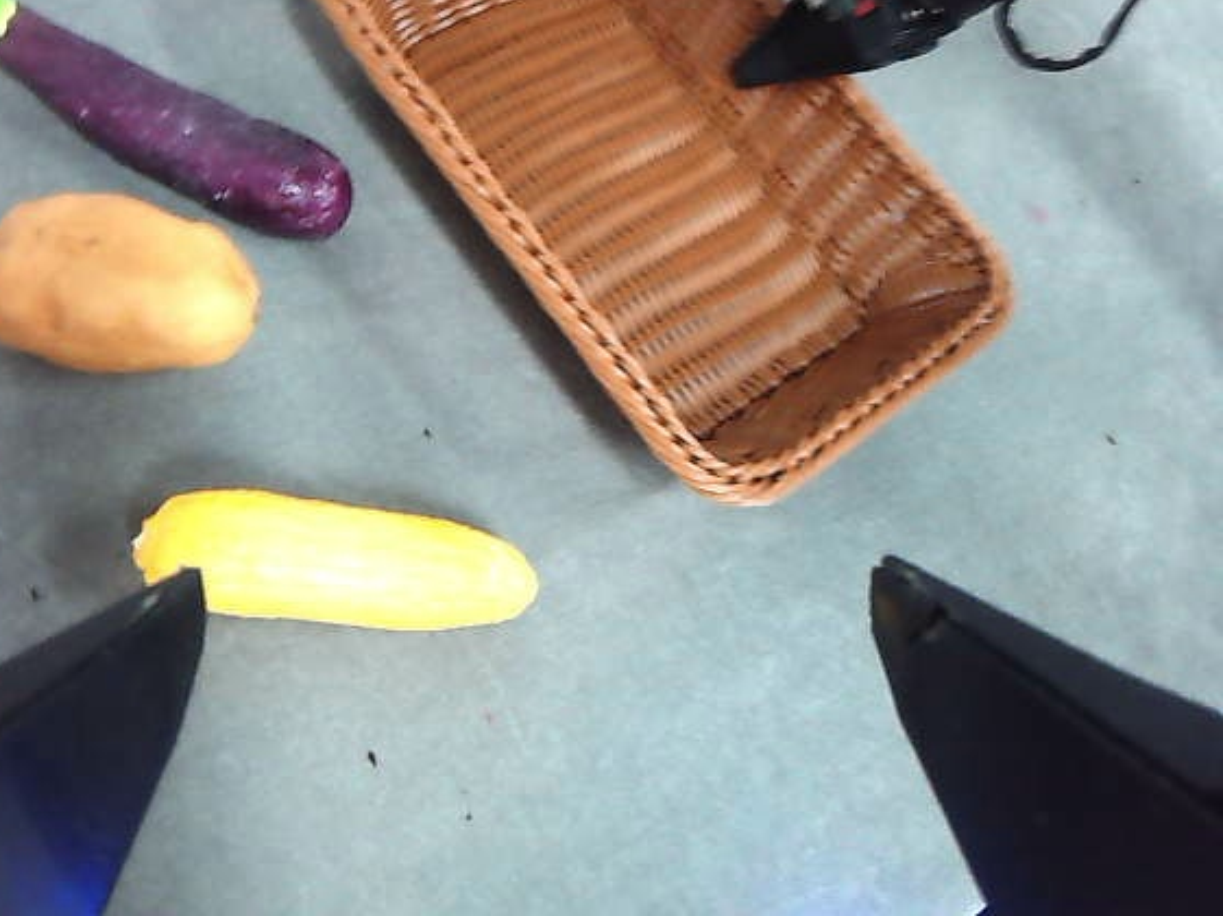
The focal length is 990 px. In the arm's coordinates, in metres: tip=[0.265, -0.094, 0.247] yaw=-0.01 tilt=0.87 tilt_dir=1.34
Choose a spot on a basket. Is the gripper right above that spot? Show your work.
Basket: at (751, 260)
Going straight down, the gripper lands at: (365, 792)
Error right in the image ~ 0.161 m
Error up in the image ~ 0.239 m
Image right, in the arm's axes = (cos(yaw), sin(yaw)) = (cos(-0.01), sin(-0.01)) = (1.000, -0.010)
Image up, in the arm's axes = (-sin(yaw), cos(yaw)) = (0.010, 1.000)
Move = error right * image right + error up * image up = 0.161 * (1.000, -0.010) + 0.239 * (0.010, 1.000) = (0.163, 0.237) m
Target = tip + move = (0.265, -0.094) + (0.163, 0.237) = (0.428, 0.143) m
Length of the move = sqrt(0.163**2 + 0.237**2) = 0.288 m
Lined up (within 0.02 m)? 0.288 >= 0.02, so no
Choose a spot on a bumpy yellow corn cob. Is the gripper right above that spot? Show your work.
Bumpy yellow corn cob: at (275, 555)
Going straight down, the gripper lands at: (365, 792)
Error right in the image ~ -0.039 m
Error up in the image ~ 0.066 m
Image right, in the arm's axes = (cos(yaw), sin(yaw)) = (cos(-0.01), sin(-0.01)) = (1.000, -0.010)
Image up, in the arm's axes = (-sin(yaw), cos(yaw)) = (0.010, 1.000)
Move = error right * image right + error up * image up = -0.039 * (1.000, -0.010) + 0.066 * (0.010, 1.000) = (-0.038, 0.066) m
Target = tip + move = (0.265, -0.094) + (-0.038, 0.066) = (0.227, -0.028) m
Length of the move = sqrt((-0.038)**2 + 0.066**2) = 0.076 m
Lined up (within 0.02 m)? 0.076 >= 0.02, so no
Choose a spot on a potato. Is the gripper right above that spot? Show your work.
Potato: at (92, 282)
Going straight down, the gripper lands at: (365, 792)
Error right in the image ~ -0.106 m
Error up in the image ~ 0.146 m
Image right, in the arm's axes = (cos(yaw), sin(yaw)) = (cos(-0.01), sin(-0.01)) = (1.000, -0.010)
Image up, in the arm's axes = (-sin(yaw), cos(yaw)) = (0.010, 1.000)
Move = error right * image right + error up * image up = -0.106 * (1.000, -0.010) + 0.146 * (0.010, 1.000) = (-0.105, 0.147) m
Target = tip + move = (0.265, -0.094) + (-0.105, 0.147) = (0.160, 0.053) m
Length of the move = sqrt((-0.105)**2 + 0.147**2) = 0.181 m
Lined up (within 0.02 m)? 0.181 >= 0.02, so no
